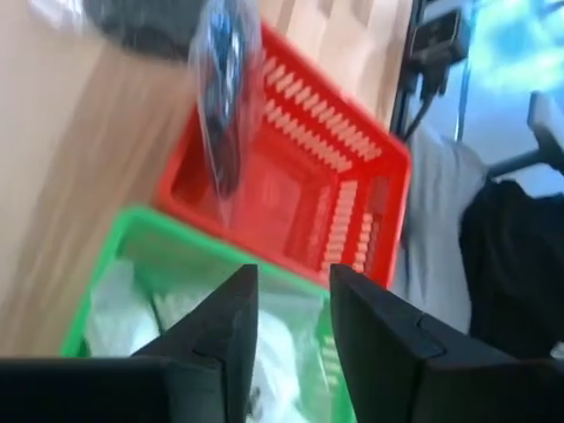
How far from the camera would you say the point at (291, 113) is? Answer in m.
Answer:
0.246 m
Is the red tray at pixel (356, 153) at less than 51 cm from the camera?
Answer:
yes
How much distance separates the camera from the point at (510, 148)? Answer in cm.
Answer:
269.0 cm
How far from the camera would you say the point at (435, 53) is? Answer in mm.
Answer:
358 mm
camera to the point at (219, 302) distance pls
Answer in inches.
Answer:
3.1 in
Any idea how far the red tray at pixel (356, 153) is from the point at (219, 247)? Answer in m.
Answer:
0.142 m
